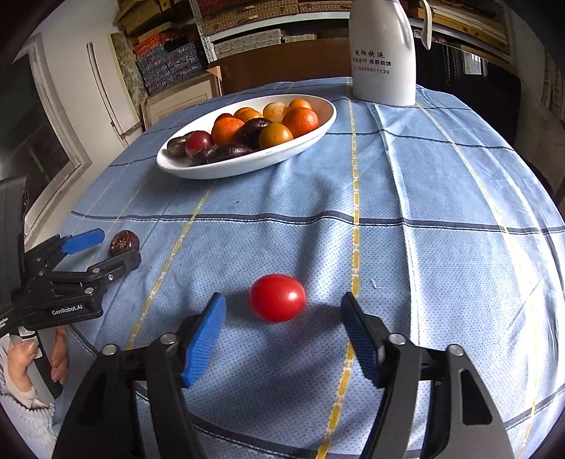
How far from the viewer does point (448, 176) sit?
178 mm

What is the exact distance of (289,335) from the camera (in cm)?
11.8

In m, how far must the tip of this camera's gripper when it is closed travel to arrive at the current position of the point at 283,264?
0.03

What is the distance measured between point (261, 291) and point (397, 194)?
14.6 cm

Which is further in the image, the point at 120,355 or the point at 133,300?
the point at 133,300

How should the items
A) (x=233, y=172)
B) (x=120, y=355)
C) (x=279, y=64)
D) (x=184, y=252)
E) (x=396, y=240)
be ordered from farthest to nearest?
(x=279, y=64) → (x=233, y=172) → (x=184, y=252) → (x=396, y=240) → (x=120, y=355)

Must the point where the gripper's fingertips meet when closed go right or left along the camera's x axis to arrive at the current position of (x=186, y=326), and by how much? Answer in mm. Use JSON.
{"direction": "left", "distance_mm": 45}

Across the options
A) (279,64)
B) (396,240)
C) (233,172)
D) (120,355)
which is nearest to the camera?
(120,355)

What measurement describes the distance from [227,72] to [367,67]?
1047mm

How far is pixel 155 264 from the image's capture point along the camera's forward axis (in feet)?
0.58

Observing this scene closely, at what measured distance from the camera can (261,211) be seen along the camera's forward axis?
0.19 meters

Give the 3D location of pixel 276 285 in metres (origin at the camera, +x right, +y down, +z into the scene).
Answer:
(-0.004, 0.024, 0.116)

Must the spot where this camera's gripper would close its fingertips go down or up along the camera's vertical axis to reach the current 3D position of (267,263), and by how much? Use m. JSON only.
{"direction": "up", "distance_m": 0.020}

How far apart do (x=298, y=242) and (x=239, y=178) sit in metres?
0.12

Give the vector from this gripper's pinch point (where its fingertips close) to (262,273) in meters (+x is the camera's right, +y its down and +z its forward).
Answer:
(-0.016, -0.013, 0.023)

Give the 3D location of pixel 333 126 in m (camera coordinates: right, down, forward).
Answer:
(0.073, -0.167, 0.283)

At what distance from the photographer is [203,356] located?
3.15 inches

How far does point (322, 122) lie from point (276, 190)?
12.9 centimetres

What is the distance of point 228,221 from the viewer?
0.627 feet

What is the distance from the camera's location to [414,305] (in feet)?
0.37

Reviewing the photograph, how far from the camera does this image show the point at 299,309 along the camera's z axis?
0.381ft

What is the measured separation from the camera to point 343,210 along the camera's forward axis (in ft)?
0.57

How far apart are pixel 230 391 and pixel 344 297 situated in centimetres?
8.6

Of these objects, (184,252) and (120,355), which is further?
(184,252)

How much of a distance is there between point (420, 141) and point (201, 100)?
1266mm

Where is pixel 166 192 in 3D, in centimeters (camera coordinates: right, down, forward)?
(-15.5, -6.3, 25.2)
